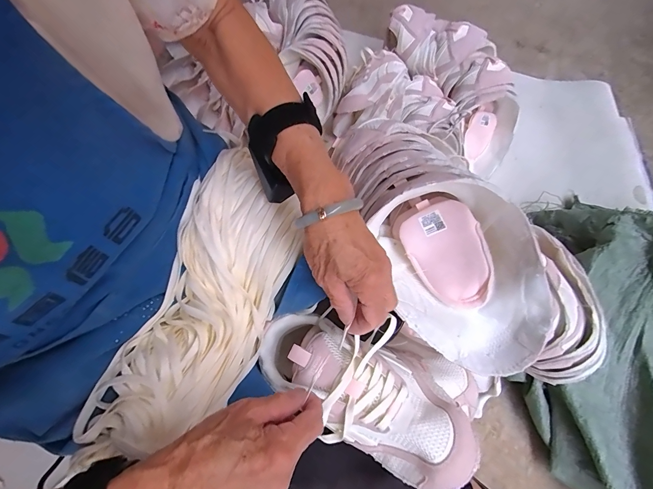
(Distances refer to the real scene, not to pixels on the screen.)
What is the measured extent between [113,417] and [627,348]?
0.831m

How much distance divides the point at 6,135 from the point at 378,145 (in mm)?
351

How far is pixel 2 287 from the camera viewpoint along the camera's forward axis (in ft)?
0.694

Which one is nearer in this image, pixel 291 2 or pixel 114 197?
pixel 114 197

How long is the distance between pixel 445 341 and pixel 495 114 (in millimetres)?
643

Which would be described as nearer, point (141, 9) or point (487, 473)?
point (141, 9)

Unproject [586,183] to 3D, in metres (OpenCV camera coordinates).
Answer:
(0.720, -0.171, 0.892)

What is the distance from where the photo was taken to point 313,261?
27.9cm

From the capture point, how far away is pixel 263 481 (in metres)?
0.231

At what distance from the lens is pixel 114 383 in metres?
0.301

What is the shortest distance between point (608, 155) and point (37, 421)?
4.045 ft

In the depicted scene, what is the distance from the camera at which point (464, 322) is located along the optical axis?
35.2 centimetres

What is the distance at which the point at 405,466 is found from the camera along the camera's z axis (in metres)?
0.329

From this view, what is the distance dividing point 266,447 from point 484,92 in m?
0.761

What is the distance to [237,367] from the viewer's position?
0.347m

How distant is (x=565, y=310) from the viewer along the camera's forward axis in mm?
473

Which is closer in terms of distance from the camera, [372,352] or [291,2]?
[372,352]

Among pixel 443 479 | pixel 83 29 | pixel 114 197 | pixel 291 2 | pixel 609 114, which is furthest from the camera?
pixel 609 114

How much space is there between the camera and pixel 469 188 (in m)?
0.341

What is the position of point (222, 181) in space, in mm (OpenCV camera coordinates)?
(-113, -70, 358)

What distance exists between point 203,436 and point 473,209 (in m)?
0.332

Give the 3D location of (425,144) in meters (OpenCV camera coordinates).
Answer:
(0.131, -0.132, 0.426)

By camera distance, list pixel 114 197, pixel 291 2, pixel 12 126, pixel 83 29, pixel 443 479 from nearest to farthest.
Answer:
1. pixel 12 126
2. pixel 83 29
3. pixel 114 197
4. pixel 443 479
5. pixel 291 2
